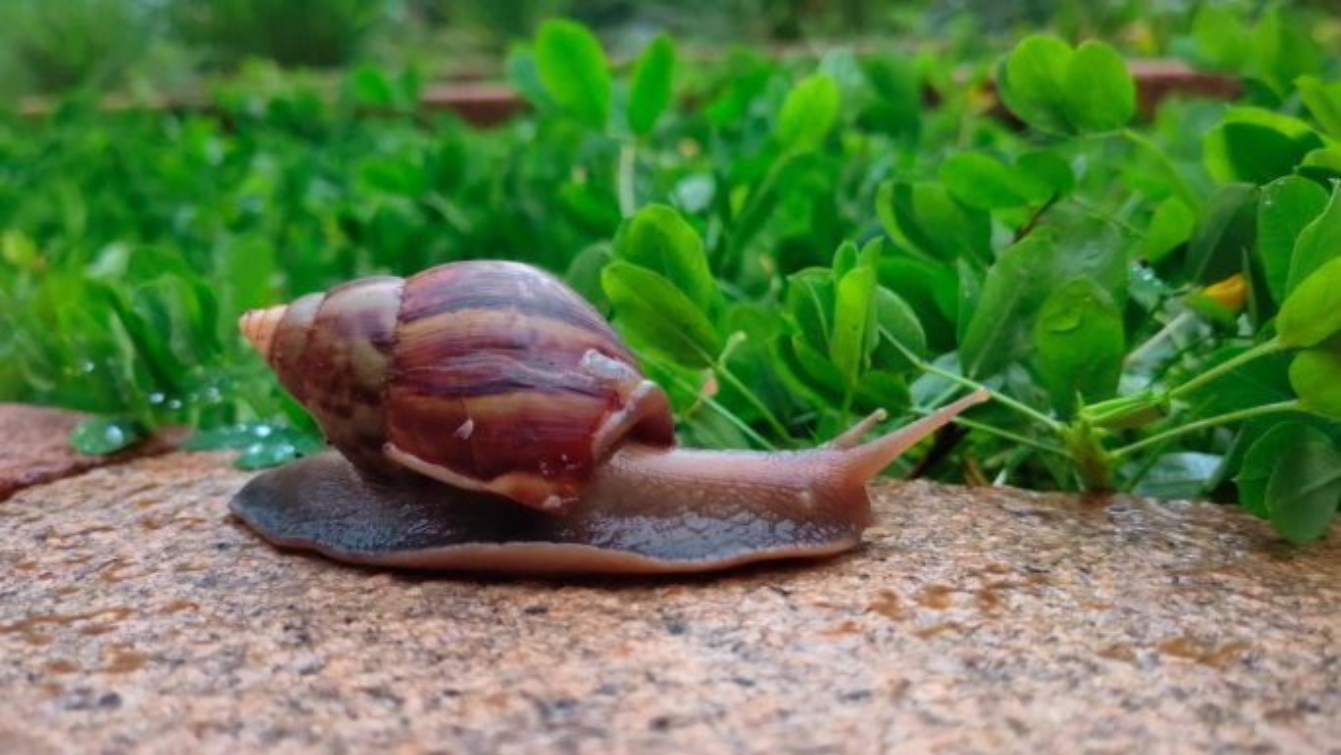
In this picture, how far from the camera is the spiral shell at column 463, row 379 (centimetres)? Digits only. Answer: 31.3
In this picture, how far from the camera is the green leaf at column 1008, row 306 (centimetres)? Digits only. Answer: 33.9
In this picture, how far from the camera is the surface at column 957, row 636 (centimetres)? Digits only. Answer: 28.2
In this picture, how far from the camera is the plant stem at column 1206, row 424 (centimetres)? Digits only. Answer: 31.8
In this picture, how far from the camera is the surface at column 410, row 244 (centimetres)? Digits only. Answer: 48.3
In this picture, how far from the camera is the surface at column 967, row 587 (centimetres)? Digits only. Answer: 29.8
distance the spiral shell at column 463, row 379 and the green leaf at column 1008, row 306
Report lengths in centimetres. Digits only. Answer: 8.7
